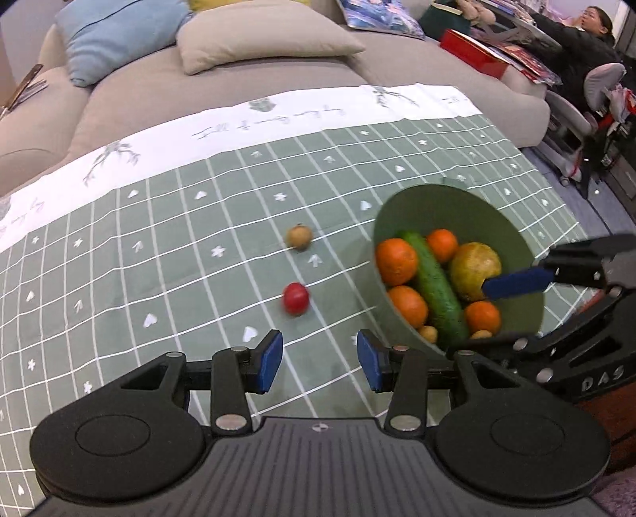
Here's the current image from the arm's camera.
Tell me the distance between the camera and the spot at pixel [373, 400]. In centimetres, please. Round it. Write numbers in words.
Twenty-five centimetres
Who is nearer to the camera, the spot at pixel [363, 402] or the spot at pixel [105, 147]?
The spot at pixel [363, 402]
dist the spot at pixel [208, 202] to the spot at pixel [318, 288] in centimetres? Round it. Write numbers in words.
Eighteen centimetres
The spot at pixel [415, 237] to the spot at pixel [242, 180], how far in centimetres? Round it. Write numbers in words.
Twenty-three centimetres
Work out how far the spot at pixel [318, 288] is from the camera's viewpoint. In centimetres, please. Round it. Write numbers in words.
Thirty centimetres
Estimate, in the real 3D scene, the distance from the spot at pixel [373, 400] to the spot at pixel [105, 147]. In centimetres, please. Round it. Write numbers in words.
Fifty-six centimetres
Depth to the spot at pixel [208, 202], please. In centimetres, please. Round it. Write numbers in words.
Thirty-four centimetres
